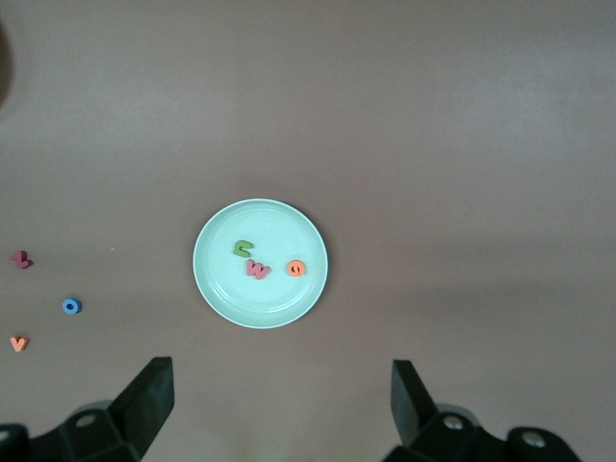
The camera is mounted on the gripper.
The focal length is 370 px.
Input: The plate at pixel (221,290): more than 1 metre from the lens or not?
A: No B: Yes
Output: A
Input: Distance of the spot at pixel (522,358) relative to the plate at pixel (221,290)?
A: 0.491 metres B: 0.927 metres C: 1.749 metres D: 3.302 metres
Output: A
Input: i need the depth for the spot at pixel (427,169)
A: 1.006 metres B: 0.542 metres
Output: B
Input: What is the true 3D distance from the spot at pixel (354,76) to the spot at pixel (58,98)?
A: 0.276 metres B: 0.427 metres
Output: B
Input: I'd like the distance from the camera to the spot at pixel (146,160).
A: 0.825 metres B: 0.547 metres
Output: B
